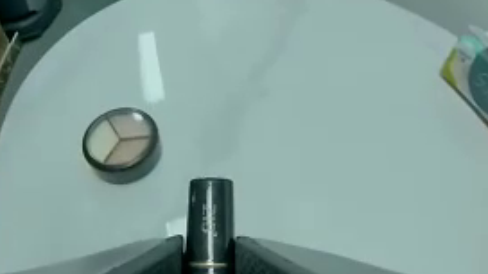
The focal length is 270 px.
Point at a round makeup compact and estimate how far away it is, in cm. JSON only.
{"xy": [119, 142], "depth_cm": 16.5}
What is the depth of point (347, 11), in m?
0.33
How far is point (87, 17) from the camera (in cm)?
175.9
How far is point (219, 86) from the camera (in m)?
0.22
